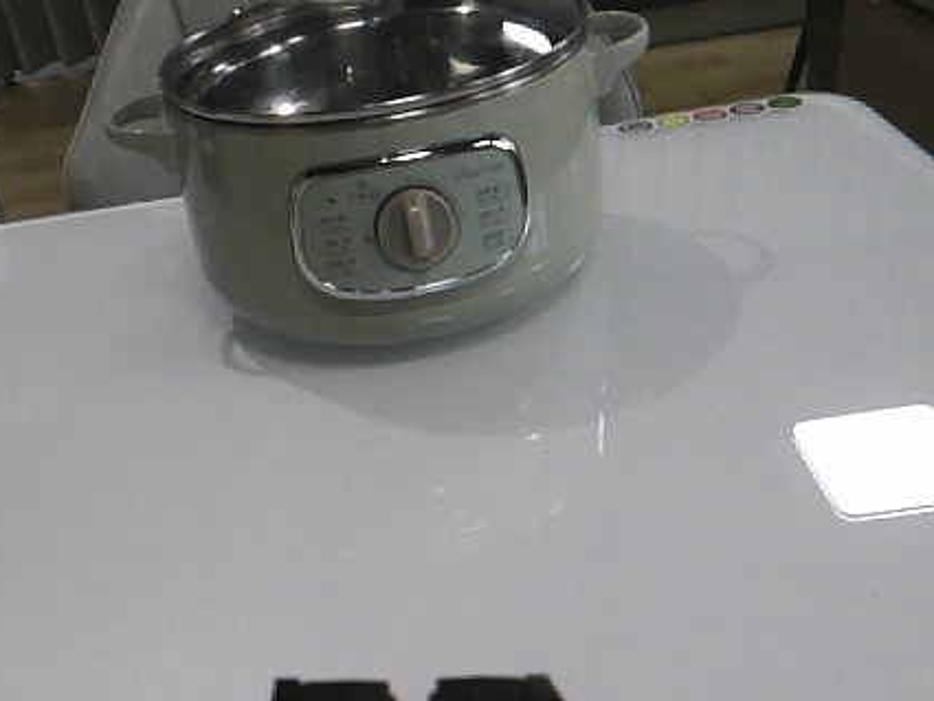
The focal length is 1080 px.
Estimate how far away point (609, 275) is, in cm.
64.8
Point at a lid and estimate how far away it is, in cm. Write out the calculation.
Position in the image: (225, 69)
Opposite edges: (164, 90), (585, 9)
Span in pixels = sqrt((585 - 164)^2 + (90 - 9)^2) = 429 px
Actual span: about 23.1 cm
Distance = focal length * actual span / span in pixels = 1080 * 23.1 / 429 = 58.2 cm
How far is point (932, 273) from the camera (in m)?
0.601
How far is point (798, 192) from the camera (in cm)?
70.2
